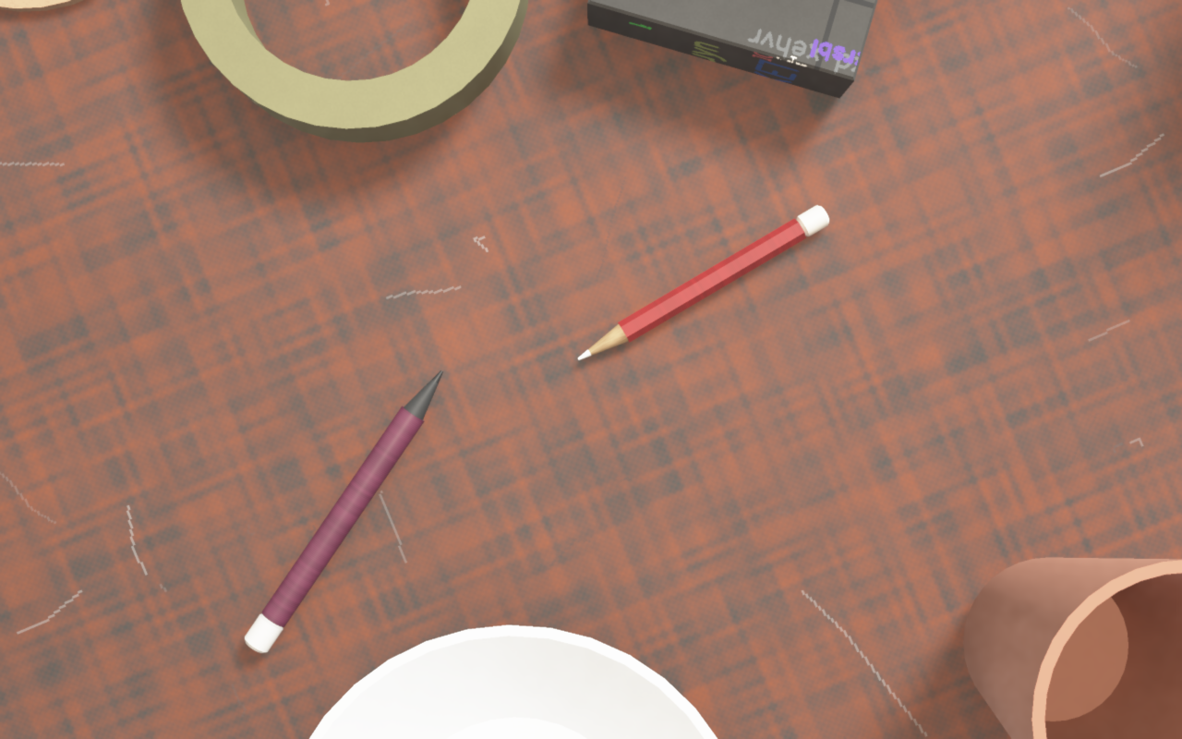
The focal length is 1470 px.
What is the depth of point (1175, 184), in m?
0.457
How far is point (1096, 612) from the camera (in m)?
0.450
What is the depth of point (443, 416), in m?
0.455
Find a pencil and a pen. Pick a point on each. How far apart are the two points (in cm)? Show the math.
Pencil: at (712, 280), depth ≈ 45.0 cm
Pen: at (340, 520), depth ≈ 44.6 cm
Offset across the image ≈ 13.5 cm
Depth offset = 45.0 − 44.6 = 0.4 cm
Total distance = √(offset across the image² + depth offset²) = √(13.5² + 0.4²) = 13.5 cm
